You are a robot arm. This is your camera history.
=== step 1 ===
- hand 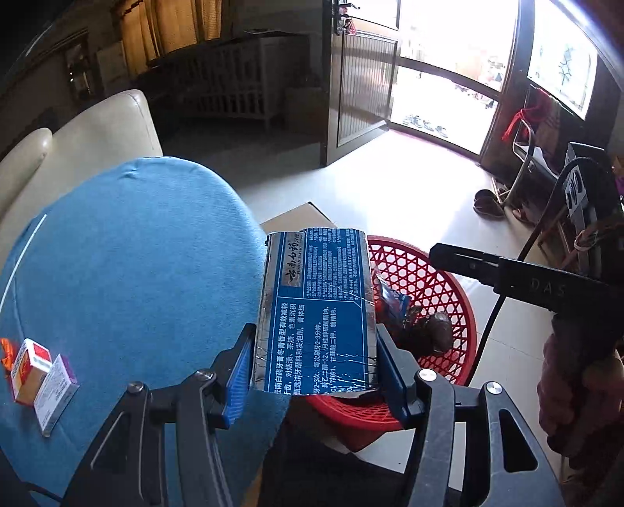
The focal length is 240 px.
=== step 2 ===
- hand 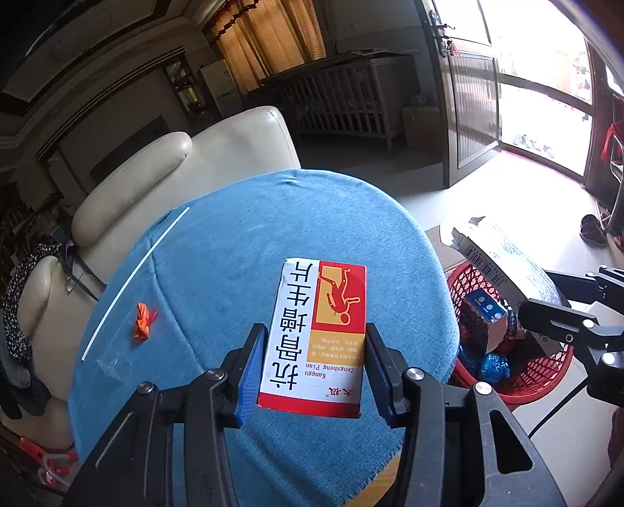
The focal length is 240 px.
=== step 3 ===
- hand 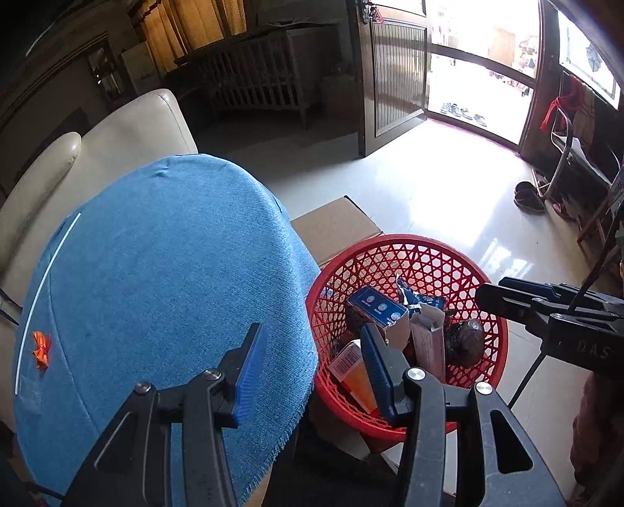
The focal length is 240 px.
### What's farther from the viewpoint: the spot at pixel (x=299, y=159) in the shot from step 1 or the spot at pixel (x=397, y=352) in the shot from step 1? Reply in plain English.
Ranking the spot at pixel (x=299, y=159) in the shot from step 1 and the spot at pixel (x=397, y=352) in the shot from step 1 by depth, the farther comes out as the spot at pixel (x=299, y=159) in the shot from step 1.

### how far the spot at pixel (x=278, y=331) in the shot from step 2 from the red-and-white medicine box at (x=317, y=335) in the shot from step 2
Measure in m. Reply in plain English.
The distance from the spot at pixel (x=278, y=331) in the shot from step 2 to the red-and-white medicine box at (x=317, y=335) in the shot from step 2 is 0.02 m.

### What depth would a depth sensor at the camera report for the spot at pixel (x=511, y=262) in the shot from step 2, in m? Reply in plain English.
In camera coordinates, the spot at pixel (x=511, y=262) in the shot from step 2 has a depth of 0.11 m.

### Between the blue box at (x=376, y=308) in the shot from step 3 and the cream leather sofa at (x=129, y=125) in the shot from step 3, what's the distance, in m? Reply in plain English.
The distance separating the blue box at (x=376, y=308) in the shot from step 3 and the cream leather sofa at (x=129, y=125) in the shot from step 3 is roughly 0.84 m.

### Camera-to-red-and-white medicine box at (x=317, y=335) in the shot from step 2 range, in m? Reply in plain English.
From where the picture was taken, the red-and-white medicine box at (x=317, y=335) in the shot from step 2 is about 0.11 m away.

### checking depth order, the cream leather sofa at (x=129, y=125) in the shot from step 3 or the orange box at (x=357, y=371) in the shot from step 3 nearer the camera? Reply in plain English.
When the cream leather sofa at (x=129, y=125) in the shot from step 3 and the orange box at (x=357, y=371) in the shot from step 3 are compared by distance to the camera, the closer is the orange box.

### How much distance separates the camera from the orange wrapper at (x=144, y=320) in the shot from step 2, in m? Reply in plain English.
From the lens, the orange wrapper at (x=144, y=320) in the shot from step 2 is about 0.35 m away.

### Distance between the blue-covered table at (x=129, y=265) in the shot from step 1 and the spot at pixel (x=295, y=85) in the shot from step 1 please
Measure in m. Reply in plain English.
As the crow flies, the blue-covered table at (x=129, y=265) in the shot from step 1 to the spot at pixel (x=295, y=85) in the shot from step 1 is 1.94 m.

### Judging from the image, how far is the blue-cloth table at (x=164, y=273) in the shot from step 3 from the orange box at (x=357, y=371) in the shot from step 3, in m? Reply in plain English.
Taking depth into account, the blue-cloth table at (x=164, y=273) in the shot from step 3 and the orange box at (x=357, y=371) in the shot from step 3 are 0.25 m apart.

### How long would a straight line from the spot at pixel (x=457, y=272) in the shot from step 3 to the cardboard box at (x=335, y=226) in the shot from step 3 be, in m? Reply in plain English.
The distance separating the spot at pixel (x=457, y=272) in the shot from step 3 and the cardboard box at (x=335, y=226) in the shot from step 3 is roughly 0.26 m.

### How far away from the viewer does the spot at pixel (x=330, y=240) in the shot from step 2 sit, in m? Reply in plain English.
The distance between the lens and the spot at pixel (x=330, y=240) in the shot from step 2 is 0.36 m.

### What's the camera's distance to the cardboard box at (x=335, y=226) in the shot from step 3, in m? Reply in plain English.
The cardboard box at (x=335, y=226) in the shot from step 3 lies at roughly 0.47 m from the camera.

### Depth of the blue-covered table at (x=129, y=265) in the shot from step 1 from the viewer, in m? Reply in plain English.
The distance from the camera to the blue-covered table at (x=129, y=265) in the shot from step 1 is 0.23 m.

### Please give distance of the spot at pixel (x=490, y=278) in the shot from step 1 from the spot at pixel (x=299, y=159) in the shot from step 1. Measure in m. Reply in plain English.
The direct distance between the spot at pixel (x=490, y=278) in the shot from step 1 and the spot at pixel (x=299, y=159) in the shot from step 1 works out to 1.53 m.

